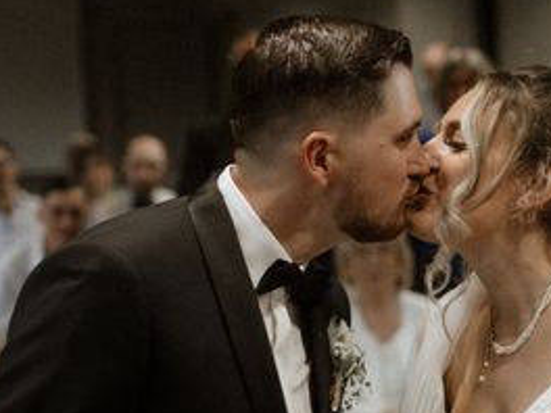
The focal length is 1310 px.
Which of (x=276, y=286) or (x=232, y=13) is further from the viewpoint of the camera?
(x=232, y=13)

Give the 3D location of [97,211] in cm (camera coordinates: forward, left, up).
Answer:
(812, 110, -4)

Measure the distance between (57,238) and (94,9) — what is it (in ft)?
33.3

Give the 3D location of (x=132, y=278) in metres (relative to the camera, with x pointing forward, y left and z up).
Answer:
(1.61, 0.18, -0.09)

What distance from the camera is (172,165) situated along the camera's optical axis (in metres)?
16.4

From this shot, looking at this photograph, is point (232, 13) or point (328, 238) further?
point (232, 13)

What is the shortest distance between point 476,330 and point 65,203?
3.82 meters

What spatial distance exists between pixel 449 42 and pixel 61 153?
548cm

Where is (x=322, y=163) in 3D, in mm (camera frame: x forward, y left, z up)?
(1769, -63, 57)

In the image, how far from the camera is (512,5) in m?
9.68

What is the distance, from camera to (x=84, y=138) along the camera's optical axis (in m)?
9.34

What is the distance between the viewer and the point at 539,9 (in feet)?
30.4

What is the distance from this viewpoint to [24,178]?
46.9 ft

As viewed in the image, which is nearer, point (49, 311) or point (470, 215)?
point (49, 311)

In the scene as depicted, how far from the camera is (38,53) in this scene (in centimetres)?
1411

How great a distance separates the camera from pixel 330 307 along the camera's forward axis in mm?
1916

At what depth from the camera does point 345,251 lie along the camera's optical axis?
14.5ft

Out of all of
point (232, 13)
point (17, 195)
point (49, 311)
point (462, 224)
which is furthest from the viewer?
point (232, 13)

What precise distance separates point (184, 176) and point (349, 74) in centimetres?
492

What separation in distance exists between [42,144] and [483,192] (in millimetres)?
12586

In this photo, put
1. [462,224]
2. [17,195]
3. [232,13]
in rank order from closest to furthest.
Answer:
1. [462,224]
2. [17,195]
3. [232,13]

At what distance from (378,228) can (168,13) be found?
1436cm

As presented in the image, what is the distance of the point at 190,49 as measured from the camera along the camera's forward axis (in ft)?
52.5
